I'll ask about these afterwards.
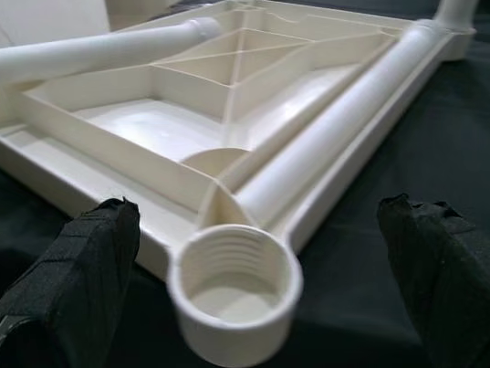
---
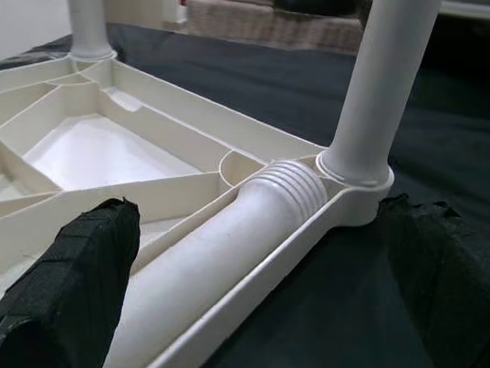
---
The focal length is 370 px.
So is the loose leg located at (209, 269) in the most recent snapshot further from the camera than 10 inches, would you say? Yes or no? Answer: No.
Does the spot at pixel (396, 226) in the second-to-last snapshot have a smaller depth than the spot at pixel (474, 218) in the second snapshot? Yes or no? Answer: Yes.
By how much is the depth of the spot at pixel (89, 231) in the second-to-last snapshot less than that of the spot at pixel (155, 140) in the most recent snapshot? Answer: 9.8 inches.
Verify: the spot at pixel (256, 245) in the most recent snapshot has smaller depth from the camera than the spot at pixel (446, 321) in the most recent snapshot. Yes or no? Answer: No.
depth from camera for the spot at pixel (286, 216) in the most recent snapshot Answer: 8.2 inches.
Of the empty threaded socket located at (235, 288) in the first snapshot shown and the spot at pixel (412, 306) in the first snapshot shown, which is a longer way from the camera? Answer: The empty threaded socket located at (235, 288) in the first snapshot shown.
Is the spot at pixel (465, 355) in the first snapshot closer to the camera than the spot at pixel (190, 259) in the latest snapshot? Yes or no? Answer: Yes.
